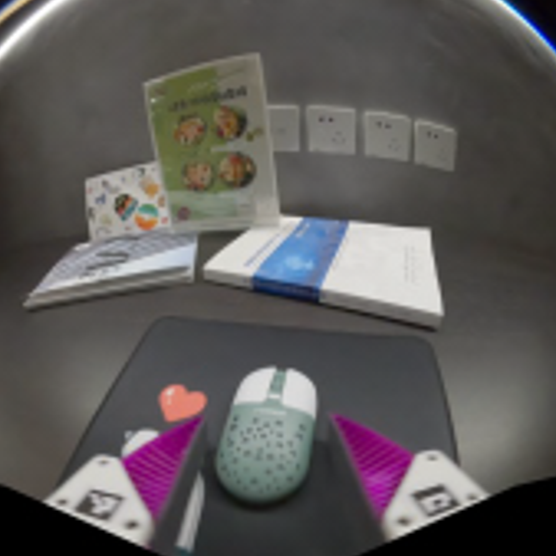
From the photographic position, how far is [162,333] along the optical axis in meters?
0.28

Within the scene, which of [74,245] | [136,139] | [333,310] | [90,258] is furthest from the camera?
[74,245]

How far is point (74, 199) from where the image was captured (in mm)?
589

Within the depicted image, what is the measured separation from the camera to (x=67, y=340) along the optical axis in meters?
0.28

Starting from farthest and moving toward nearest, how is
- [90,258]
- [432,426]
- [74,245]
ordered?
1. [74,245]
2. [90,258]
3. [432,426]

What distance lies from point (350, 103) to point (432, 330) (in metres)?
0.41

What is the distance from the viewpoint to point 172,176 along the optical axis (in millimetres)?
475

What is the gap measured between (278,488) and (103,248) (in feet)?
1.72

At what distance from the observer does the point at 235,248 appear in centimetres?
41.4

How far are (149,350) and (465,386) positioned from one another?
0.31 metres

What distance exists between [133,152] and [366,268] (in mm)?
525

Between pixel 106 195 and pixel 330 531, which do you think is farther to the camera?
pixel 106 195

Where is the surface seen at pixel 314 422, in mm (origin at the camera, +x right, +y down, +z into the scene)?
(26, 98, 179)

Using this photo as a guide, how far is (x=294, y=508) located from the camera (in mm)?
135

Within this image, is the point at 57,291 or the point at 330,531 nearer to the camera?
the point at 330,531

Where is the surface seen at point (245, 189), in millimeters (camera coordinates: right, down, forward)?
(-54, -152, 472)

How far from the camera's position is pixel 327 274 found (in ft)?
1.13

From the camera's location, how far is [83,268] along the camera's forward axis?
418mm

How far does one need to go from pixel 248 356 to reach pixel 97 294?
10.20 inches

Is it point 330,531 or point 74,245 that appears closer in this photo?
point 330,531

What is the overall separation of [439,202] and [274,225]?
0.34 metres

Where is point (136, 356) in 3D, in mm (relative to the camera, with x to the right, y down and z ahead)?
(-140, 76, 253)

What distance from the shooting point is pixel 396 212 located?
1.728ft
